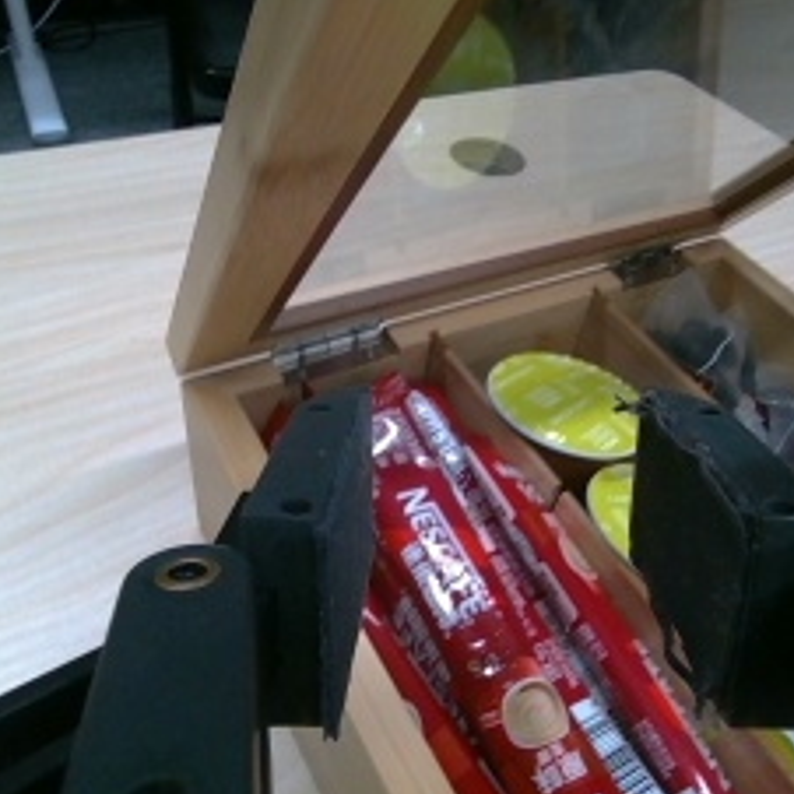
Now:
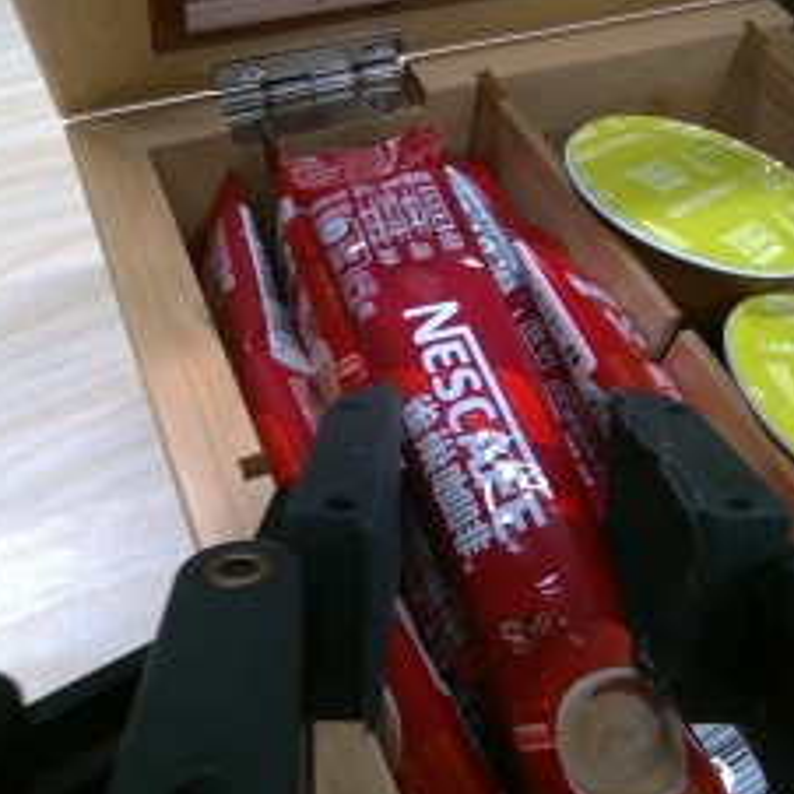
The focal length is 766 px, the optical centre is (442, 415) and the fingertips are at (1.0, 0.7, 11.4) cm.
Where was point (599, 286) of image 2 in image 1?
[513, 466]
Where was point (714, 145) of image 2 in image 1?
[579, 371]
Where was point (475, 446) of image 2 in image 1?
[445, 570]
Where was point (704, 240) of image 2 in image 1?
[572, 437]
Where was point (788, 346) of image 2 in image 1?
[625, 497]
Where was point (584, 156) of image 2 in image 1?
[499, 385]
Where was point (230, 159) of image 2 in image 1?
[281, 396]
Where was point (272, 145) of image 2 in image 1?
[307, 386]
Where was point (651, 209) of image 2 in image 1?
[540, 419]
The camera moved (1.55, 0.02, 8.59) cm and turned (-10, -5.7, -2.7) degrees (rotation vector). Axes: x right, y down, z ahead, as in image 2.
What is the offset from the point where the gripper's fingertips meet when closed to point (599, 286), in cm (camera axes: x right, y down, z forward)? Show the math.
Same point in image 1: (513, 466)
Lens distortion: small
With the camera's turn undone = (513, 466) rotated by (10, 5.7, 2.7) degrees = (592, 337)
Disparity in y = 337 - 286 = 51 px
Pixels from centre = 337 - 415 = -78 px
Depth = (focal length * move down - pixels from centre * move ahead) / disparity = (766 * 0.02 - (-78) * 8.59) / 51 = (15.32 - (-670.02)) / 51 = 685.34 / 51 = 13.4 cm
Right of the camera = (x - centre x) * depth / focal length = (599 - 442) * 13.4 / 766 = 2.7 cm
Down from the camera = (y - centre y) * depth / focal length = (286 - 415) * 13.4 / 766 = -2.3 cm
From the fingertips = (right, down, depth) - fingertips = (2.7, -2.3, 13.4) - (1.0, 0.7, 11.4) = (1.7, -3.0, 2.0) cm
If I closed now, would that point be between the fingertips? no
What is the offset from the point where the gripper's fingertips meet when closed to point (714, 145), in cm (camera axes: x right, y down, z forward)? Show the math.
Same point in image 1: (579, 371)
Lens distortion: small
With the camera's turn undone = (579, 371) rotated by (10, 5.7, 2.7) degrees = (669, 240)
Disparity in y = 240 - 145 = 95 px
Pixels from centre = 240 - 415 = -175 px
Depth = (focal length * move down - pixels from centre * move ahead) / disparity = (766 * 0.02 - (-175) * 8.59) / 95 = (15.32 - (-1503.25)) / 95 = 1518.57 / 95 = 16.0 cm
Right of the camera = (x - centre x) * depth / focal length = (714 - 442) * 16.0 / 766 = 5.7 cm
Down from the camera = (y - centre y) * depth / focal length = (145 - 415) * 16.0 / 766 = -5.6 cm
From the fingertips = (right, down, depth) - fingertips = (5.7, -5.6, 16.0) - (1.0, 0.7, 11.4) = (4.7, -6.3, 4.6) cm
If I closed now, would that point be between the fingertips? no
